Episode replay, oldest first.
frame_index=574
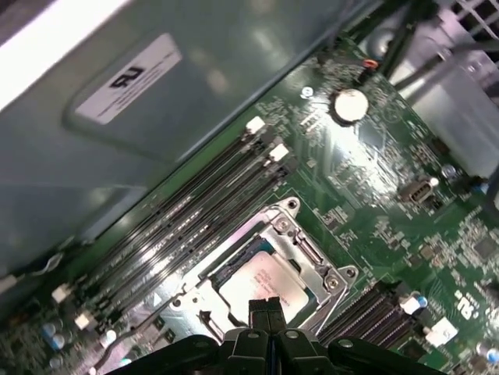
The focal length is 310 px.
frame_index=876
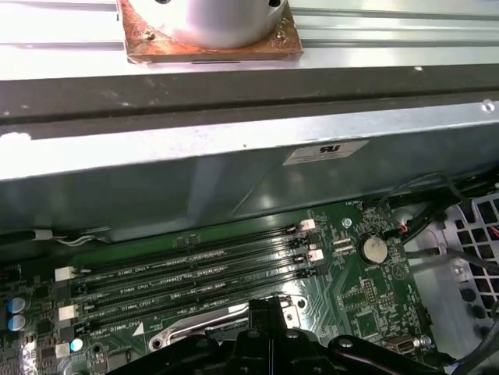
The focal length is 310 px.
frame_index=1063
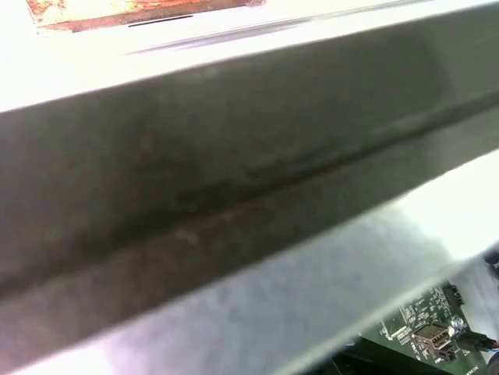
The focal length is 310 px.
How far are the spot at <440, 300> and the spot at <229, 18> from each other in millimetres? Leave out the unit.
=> 235
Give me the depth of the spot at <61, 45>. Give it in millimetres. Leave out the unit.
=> 180
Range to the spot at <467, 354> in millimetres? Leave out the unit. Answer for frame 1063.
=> 194
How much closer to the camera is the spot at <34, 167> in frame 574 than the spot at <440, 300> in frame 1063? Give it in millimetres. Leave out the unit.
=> 113
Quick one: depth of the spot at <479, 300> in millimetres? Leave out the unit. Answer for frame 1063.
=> 222
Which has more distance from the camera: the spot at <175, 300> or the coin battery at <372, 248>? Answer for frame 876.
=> coin battery at <372, 248>
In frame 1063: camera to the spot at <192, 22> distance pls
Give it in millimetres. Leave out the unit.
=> 206
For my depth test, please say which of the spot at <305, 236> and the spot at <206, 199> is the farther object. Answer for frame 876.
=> spot at <305, 236>
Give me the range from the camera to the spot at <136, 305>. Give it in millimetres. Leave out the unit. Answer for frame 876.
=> 182
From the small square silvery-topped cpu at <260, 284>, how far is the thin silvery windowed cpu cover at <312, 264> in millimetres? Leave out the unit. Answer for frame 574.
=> 33
